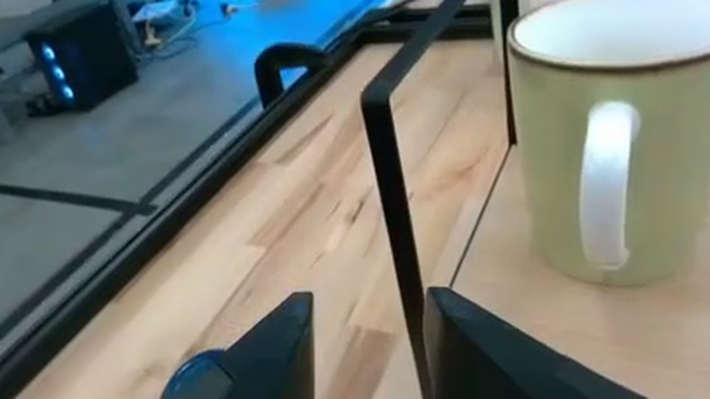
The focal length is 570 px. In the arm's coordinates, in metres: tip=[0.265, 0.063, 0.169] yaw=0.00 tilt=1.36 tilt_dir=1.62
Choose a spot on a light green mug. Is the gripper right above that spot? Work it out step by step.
Light green mug: pixel (653, 105)
Where the gripper would land: below the image
Gap right in the image ≈ 0.113 m
Gap up in the image ≈ 0.118 m
Image right, in the arm's axes = (cos(yaw), sin(yaw)) = (cos(0.00), sin(0.00)) = (1.000, 0.000)
Image up, in the arm's axes = (-sin(yaw), cos(yaw)) = (0.000, 1.000)
Move = gap right × image right + gap up × image up = 0.113 × (1.000, 0.000) + 0.118 × (0.000, 1.000) = (0.113, 0.118) m
Goal = tip + move = (0.265, 0.063) + (0.113, 0.118) = (0.378, 0.181) m
Length of the move = √(0.113² + 0.118²) = 0.163 m
Lined up (within 0.02 m)? 0.163 ≥ 0.02, so no
